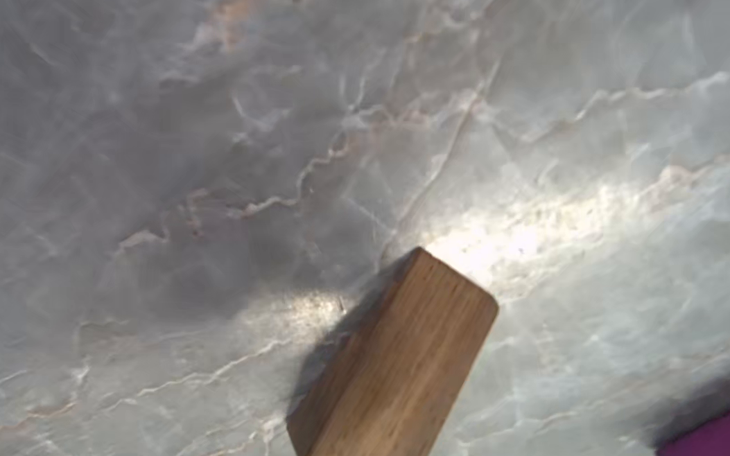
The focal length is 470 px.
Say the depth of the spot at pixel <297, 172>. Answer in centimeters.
Approximately 11.2 cm.
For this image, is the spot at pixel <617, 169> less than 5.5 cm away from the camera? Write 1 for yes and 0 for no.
0
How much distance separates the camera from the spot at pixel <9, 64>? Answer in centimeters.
Approximately 9.6 cm.
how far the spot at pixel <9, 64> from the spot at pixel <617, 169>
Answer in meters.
Approximately 0.144 m.
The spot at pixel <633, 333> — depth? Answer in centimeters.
Approximately 13.9 cm.
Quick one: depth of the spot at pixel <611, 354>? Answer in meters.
Approximately 0.141 m.
